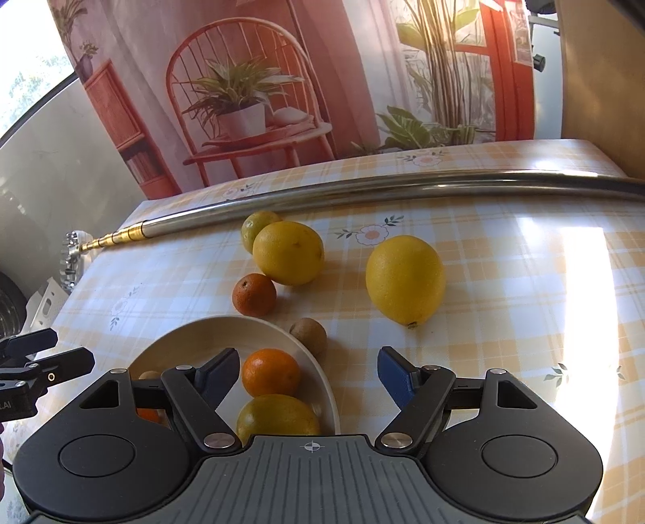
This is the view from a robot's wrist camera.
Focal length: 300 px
Prompt: Depth estimate for the spot at (246, 67), please. I need it in millimetres.
Response: roughly 569 mm

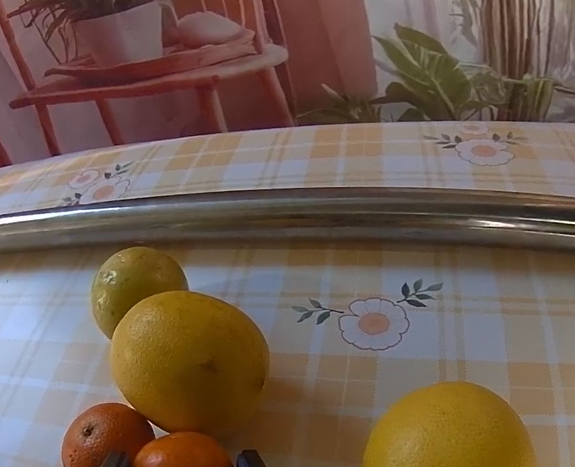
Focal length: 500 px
Prompt: Depth estimate for the spot at (69, 239), please. I need it in millimetres.
Response: roughly 289 mm

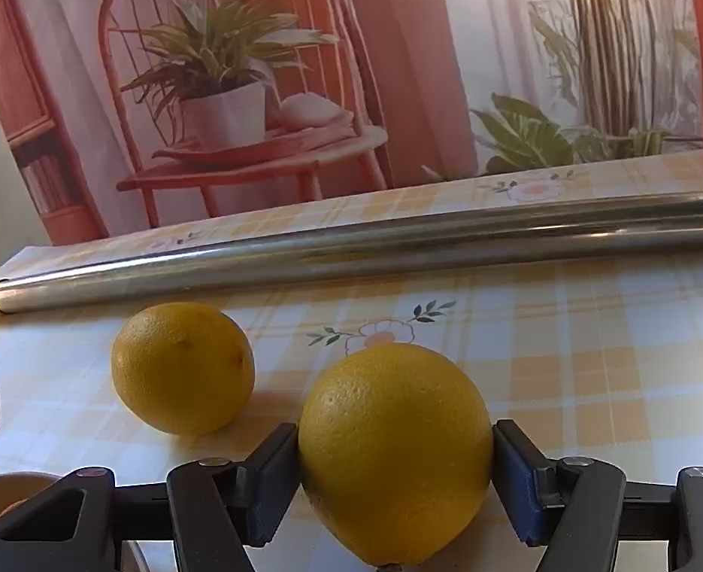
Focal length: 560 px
Prompt: Depth estimate for the spot at (488, 75), please. I need it in millimetres.
Response: roughly 613 mm

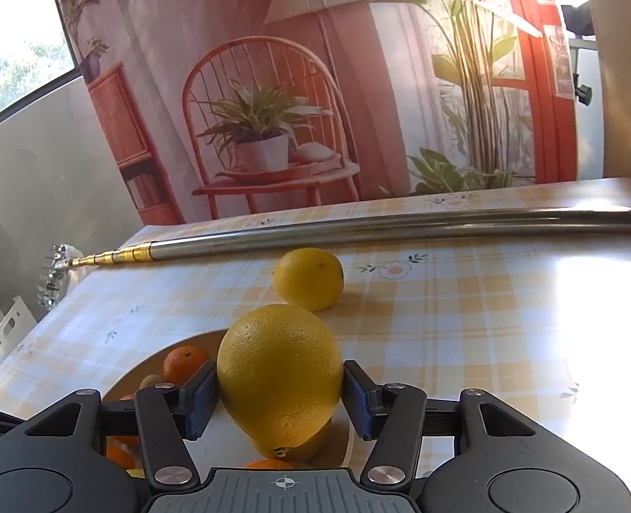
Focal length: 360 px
Prompt: Depth estimate for the spot at (41, 92), please. I need it in millimetres.
Response: roughly 1001 mm

